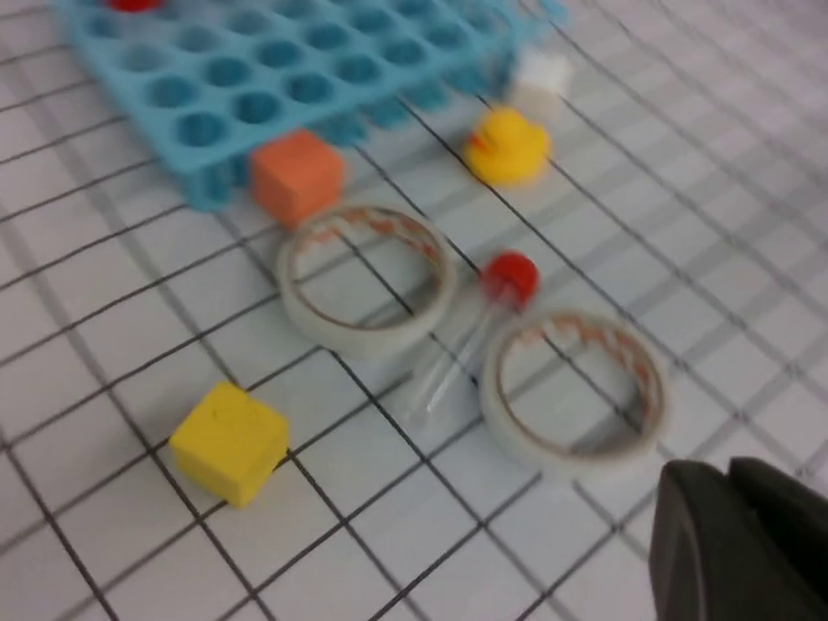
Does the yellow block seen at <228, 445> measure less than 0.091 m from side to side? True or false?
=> true
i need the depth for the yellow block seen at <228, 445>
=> 32.7 cm
